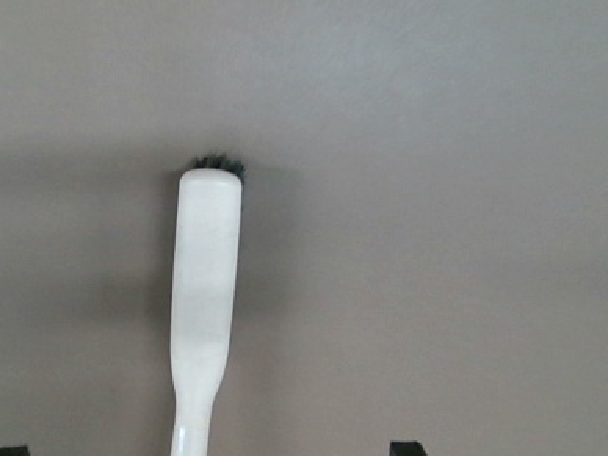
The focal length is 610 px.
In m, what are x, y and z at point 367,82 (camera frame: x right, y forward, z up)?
(0.041, 0.408, 0.097)

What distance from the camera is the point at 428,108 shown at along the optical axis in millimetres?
415

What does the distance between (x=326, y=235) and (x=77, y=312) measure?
0.186m

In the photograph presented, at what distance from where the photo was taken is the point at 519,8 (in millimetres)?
406

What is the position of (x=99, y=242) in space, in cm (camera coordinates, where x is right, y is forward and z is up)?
(-14.4, 41.5, -1.0)

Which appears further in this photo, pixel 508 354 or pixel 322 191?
pixel 508 354

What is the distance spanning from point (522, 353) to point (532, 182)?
0.125 metres

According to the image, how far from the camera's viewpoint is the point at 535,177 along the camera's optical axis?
42.9 centimetres

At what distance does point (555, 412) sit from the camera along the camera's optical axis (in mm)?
465

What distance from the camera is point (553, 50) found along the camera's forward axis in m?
0.414

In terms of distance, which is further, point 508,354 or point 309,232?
point 508,354

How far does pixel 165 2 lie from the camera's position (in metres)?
0.388

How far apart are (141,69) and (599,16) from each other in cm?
30.2

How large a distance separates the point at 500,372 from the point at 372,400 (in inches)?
3.77

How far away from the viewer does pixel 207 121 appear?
1.328ft

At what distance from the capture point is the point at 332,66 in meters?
0.404

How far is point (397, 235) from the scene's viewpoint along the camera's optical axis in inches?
16.92

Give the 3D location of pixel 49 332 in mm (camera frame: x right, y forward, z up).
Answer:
(-185, 425, -76)

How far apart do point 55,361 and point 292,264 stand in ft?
0.616

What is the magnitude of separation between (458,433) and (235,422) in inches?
6.56

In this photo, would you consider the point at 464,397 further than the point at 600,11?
Yes
